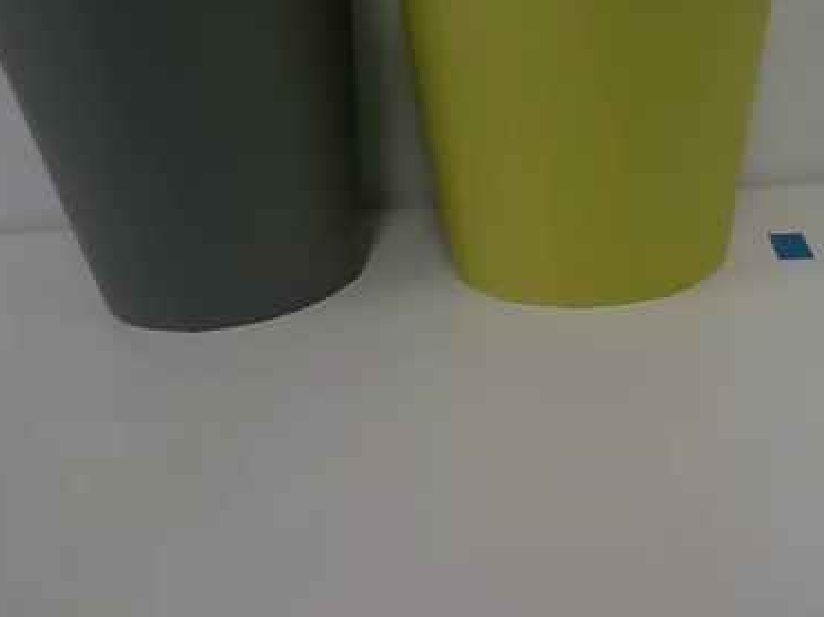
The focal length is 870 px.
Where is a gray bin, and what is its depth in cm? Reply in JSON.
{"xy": [194, 67], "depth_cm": 38.6}
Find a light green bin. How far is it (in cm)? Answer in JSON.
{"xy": [587, 23], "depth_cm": 36.3}
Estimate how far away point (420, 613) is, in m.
0.274
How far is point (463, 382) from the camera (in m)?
0.391
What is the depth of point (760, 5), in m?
0.389
